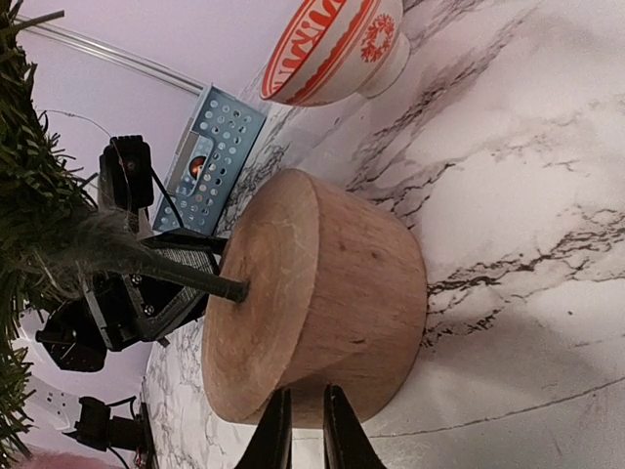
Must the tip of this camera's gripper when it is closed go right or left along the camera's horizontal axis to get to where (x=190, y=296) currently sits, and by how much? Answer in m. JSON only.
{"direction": "left", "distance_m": 0.067}

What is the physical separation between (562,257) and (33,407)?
63.1 centimetres

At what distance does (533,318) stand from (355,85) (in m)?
0.137

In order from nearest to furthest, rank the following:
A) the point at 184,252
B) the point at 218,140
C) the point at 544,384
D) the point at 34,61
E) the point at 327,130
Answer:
1. the point at 544,384
2. the point at 184,252
3. the point at 327,130
4. the point at 218,140
5. the point at 34,61

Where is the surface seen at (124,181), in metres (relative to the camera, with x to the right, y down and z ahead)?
(-0.127, -0.036, 0.214)

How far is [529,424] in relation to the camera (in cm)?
6.6

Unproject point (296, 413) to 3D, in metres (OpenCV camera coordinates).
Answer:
(-0.003, 0.058, 0.098)

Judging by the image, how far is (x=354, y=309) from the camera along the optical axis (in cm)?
9.6

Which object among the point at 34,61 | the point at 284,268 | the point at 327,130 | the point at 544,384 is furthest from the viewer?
the point at 34,61

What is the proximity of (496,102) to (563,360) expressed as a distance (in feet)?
0.316

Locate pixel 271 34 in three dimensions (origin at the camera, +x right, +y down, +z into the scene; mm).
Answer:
(-61, -373, 561)

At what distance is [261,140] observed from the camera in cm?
39.5

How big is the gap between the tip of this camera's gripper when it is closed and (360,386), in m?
0.019

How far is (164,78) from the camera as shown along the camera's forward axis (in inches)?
29.54

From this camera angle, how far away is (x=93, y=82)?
0.685m

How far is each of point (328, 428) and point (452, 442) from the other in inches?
1.74

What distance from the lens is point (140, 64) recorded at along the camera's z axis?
719 millimetres

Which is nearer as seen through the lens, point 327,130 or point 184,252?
point 184,252

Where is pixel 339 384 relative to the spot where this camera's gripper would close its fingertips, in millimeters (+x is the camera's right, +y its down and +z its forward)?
(10, -5, 3)

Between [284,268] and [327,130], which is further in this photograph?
[327,130]

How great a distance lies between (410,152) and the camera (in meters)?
0.149

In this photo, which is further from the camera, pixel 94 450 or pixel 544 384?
pixel 94 450

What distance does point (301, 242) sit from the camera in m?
0.104

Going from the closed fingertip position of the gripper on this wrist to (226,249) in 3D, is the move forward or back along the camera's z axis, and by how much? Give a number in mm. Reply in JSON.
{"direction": "forward", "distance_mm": 84}

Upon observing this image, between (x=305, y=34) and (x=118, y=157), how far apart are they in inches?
6.30

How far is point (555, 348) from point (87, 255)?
0.144 meters

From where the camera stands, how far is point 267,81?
0.210 meters
